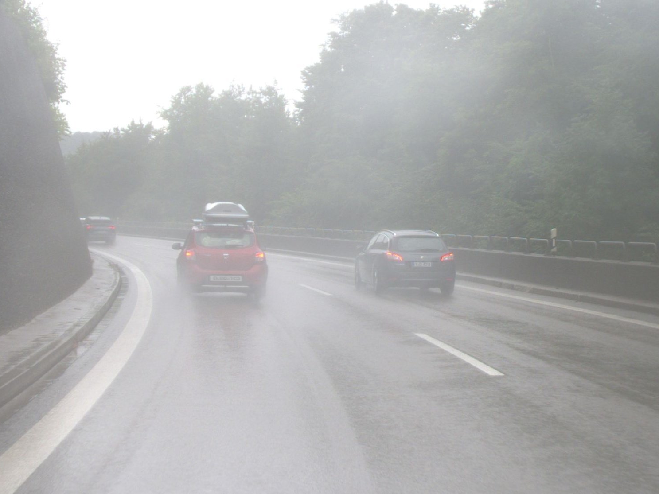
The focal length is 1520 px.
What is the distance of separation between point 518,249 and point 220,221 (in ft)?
119

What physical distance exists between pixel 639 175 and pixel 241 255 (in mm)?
24442

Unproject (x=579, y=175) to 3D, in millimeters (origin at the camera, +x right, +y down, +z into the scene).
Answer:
(8426, -2399, 51310)

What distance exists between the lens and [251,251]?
28.8 m

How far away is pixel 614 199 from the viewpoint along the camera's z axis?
4979 centimetres

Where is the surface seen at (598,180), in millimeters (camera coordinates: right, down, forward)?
(9310, -2288, 52498)

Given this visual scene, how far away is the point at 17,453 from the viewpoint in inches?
394

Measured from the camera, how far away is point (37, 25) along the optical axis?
35.8 m

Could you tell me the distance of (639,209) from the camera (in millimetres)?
50602

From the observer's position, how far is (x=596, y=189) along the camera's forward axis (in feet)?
169

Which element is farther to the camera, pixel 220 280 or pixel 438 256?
pixel 438 256

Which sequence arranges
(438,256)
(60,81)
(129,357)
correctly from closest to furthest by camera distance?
(129,357) < (438,256) < (60,81)

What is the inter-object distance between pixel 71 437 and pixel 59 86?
3945cm

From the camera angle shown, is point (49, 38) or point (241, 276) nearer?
point (241, 276)

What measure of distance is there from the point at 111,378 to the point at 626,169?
3801 cm

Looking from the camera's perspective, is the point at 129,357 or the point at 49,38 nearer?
the point at 129,357

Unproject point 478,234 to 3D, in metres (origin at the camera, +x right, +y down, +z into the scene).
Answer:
(6.94, -0.58, 70.67)

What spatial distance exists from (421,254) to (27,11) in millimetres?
11106

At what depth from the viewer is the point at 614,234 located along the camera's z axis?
51.5 meters

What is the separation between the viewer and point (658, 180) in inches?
2105

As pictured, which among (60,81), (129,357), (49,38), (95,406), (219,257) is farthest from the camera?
(60,81)

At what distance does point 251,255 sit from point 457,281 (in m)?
5.87

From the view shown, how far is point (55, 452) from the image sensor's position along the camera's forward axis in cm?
1032
